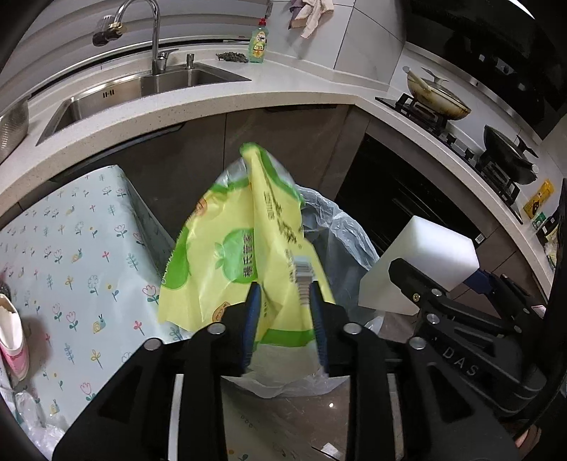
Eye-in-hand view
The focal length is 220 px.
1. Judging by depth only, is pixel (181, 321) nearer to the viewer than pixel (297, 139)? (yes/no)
yes
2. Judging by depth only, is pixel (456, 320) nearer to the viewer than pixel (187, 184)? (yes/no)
yes
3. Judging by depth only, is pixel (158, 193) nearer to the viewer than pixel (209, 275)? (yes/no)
no
